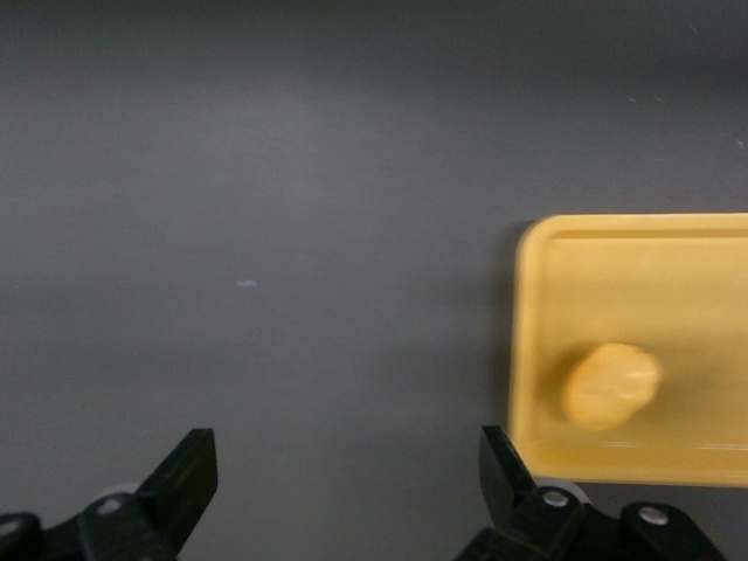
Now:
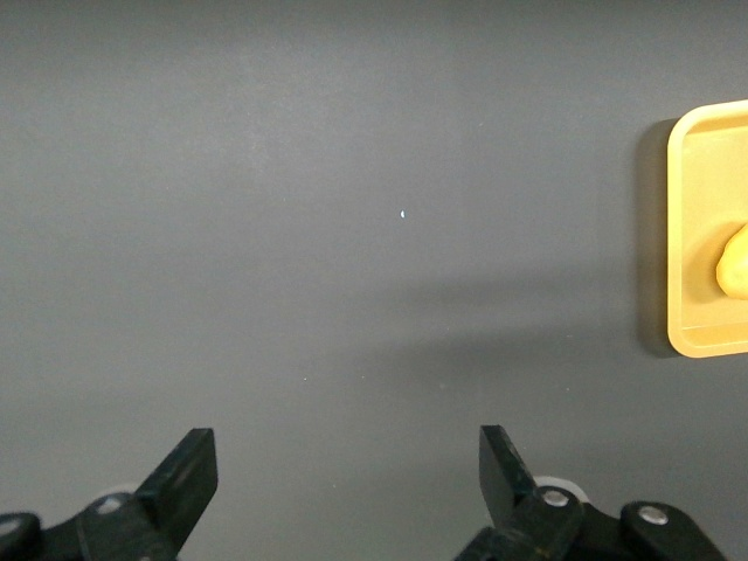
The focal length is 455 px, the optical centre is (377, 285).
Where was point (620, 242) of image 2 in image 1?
[468, 342]
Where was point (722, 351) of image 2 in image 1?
[564, 475]
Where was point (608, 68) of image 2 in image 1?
[467, 158]
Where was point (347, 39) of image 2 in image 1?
[197, 95]
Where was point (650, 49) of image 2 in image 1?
[514, 145]
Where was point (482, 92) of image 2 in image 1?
[331, 167]
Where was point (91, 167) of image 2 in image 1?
out of view
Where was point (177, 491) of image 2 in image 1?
on the gripper
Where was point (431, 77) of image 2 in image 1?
[280, 145]
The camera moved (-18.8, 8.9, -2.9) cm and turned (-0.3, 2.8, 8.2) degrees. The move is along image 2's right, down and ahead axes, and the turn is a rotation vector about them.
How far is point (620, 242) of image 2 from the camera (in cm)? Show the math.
Same point in image 1: (468, 342)
Lens distortion: small
Without the rotation = (468, 342) rotated by (0.3, -2.8, -8.2) degrees = (452, 327)
Disparity in x = 452 - 620 = -168 px
Pixels from centre = 452 - 377 = 75 px
Depth = (focal length × move right - pixels from centre × move ahead) / disparity = (455 × (-18.8) - 75 × (-2.9)) / (-168) = (-8554 - (-217.5)) / (-168) = -8336.5 / (-168) = 49.6 cm
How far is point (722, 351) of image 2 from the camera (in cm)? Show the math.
Same point in image 1: (564, 475)
Lens distortion: small
Without the rotation = (564, 475) rotated by (0.3, -2.8, -8.2) degrees = (562, 442)
Disparity in x = 562 - 722 = -160 px
Pixels from centre = 562 - 377 = 185 px
Depth = (focal length × move right - pixels from centre × move ahead) / disparity = (455 × (-18.8) - 185 × (-2.9)) / (-160) = (-8554 - (-536.5)) / (-160) = -8017.5 / (-160) = 50.1 cm
